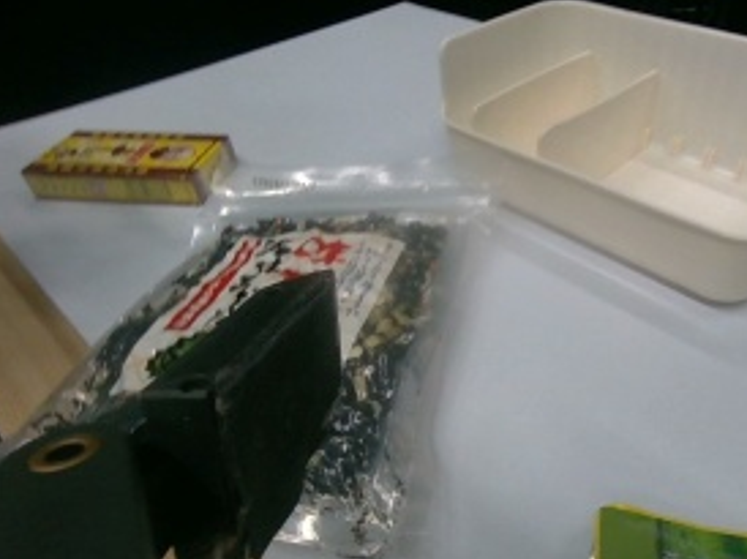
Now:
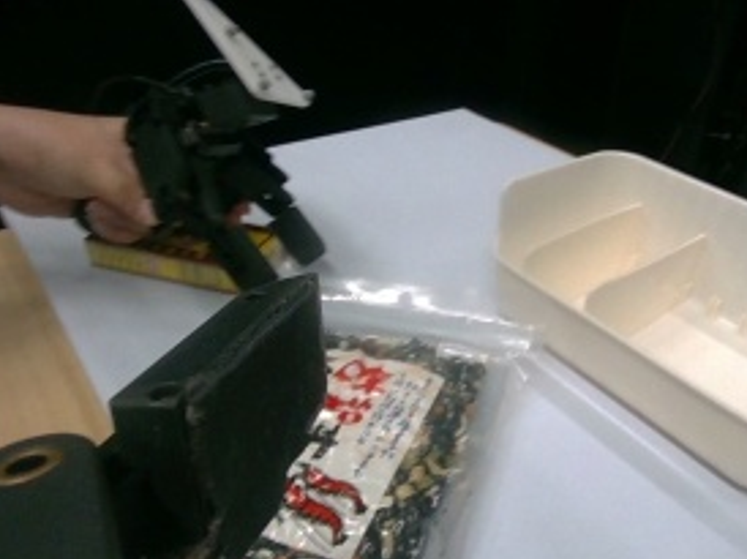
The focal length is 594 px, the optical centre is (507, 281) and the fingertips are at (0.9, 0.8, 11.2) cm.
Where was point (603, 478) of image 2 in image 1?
[575, 312]
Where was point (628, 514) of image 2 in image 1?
[602, 339]
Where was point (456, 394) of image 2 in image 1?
[418, 254]
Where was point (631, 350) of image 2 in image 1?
[590, 185]
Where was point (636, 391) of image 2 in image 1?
[599, 226]
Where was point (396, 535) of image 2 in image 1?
[369, 379]
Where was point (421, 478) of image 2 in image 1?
[389, 329]
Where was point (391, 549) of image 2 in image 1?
[364, 391]
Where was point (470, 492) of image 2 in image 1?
[440, 336]
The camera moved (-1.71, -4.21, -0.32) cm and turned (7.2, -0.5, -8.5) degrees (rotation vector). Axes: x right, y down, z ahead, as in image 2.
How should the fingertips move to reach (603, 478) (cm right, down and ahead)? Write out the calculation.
In image 1: (575, 312)
Lens distortion: small
With the camera's turn undone = (575, 312) rotated by (-7.2, 0.5, 8.5) degrees = (570, 398)
Parallax in y = 398 - 478 = -80 px
Pixels from centre = 398 - 281 = 117 px
Depth = (focal length * move down - pixels from centre * move ahead) / parallax = (594 * (-4.21) - 117 * (-0.32)) / (-80) = (-2500.74 - (-37.44)) / (-80) = -2463.3 / (-80) = 30.8 cm
Right of the camera = (x - centre x) * depth / focal length = (603 - 507) * 30.8 / 594 = 5.0 cm
Down from the camera = (y - centre y) * depth / focal length = (478 - 281) * 30.8 / 594 = 10.2 cm
Offset = (right, down, depth) - fingertips = (5.0, 10.2, 30.8) - (0.9, 0.8, 11.2) = (4.1, 9.4, 19.6) cm
Would the fingertips close on that exact spot? no
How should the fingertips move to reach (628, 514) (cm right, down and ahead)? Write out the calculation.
In image 1: (602, 339)
Lens distortion: small
With the camera's turn undone = (602, 339) rotated by (-7.2, 0.5, 8.5) degrees = (594, 430)
Parallax in y = 430 - 514 = -84 px
Pixels from centre = 430 - 281 = 149 px
Depth = (focal length * move down - pixels from centre * move ahead) / parallax = (594 * (-4.21) - 149 * (-0.32)) / (-84) = (-2500.74 - (-47.68)) / (-84) = -2453.06 / (-84) = 29.2 cm
Right of the camera = (x - centre x) * depth / focal length = (628 - 507) * 29.2 / 594 = 5.9 cm
Down from the camera = (y - centre y) * depth / focal length = (514 - 281) * 29.2 / 594 = 11.5 cm
Offset = (right, down, depth) - fingertips = (5.9, 11.5, 29.2) - (0.9, 0.8, 11.2) = (5.0, 10.7, 18.0) cm
Would the fingertips close on that exact spot? no
